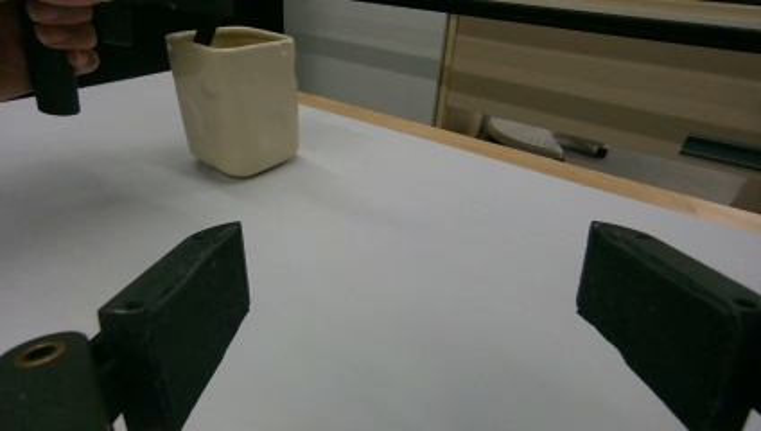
Scanning the image column by column from left to right, which do you reach first, the cup or the black rod-shaped handle?
1. the cup
2. the black rod-shaped handle
2

A person stands in front of the camera, facing it. Which of their hands, left or right, is farther from the black rod-shaped handle?
1. left
2. right
1

